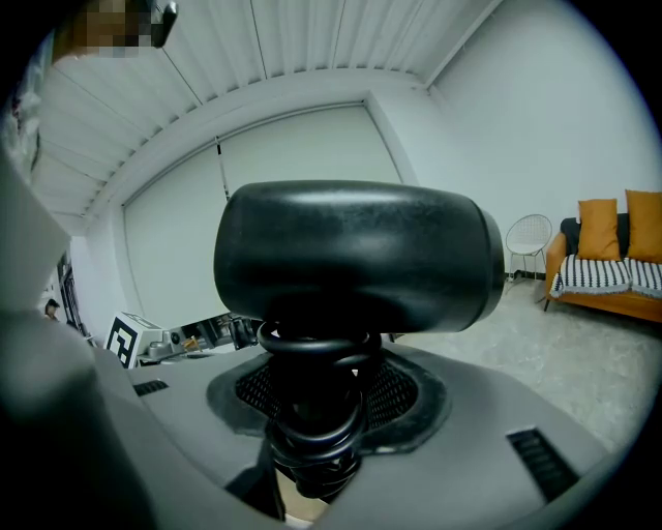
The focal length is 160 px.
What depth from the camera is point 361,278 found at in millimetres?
66

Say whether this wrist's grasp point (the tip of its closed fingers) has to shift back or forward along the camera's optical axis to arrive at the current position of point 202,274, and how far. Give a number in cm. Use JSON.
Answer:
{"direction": "forward", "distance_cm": 121.3}

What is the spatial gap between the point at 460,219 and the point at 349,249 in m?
0.06

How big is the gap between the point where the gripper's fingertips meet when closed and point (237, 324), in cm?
159.0

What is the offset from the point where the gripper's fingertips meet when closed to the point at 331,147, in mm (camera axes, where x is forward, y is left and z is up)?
(1302, -38, 1197)

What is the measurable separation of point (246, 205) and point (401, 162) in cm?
182.1

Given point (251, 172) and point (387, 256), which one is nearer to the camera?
point (387, 256)

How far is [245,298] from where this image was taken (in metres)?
0.07

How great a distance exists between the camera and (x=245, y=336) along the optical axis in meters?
1.31

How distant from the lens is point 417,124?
1.29 meters

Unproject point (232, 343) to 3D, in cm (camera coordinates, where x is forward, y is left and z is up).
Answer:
(145.6, 106.6, -93.0)

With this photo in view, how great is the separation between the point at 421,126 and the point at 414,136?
231mm

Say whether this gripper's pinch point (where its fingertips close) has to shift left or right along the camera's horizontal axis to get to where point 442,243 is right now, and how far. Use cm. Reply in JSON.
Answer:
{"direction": "right", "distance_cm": 5.7}

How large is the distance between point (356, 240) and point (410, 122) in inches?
83.65

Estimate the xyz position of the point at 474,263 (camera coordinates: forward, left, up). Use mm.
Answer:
(57, -68, -2)

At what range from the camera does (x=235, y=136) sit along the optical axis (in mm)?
1305

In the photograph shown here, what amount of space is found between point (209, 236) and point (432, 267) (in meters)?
1.77

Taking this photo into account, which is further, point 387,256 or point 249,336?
point 249,336

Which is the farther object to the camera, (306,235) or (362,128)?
(362,128)

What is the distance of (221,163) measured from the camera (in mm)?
1304

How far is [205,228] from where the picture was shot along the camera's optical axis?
1313 millimetres

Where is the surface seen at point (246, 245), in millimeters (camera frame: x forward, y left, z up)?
(66, 37, 6)

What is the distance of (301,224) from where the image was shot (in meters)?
0.07

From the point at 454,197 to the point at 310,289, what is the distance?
3.54 inches

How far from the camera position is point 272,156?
1.35 metres
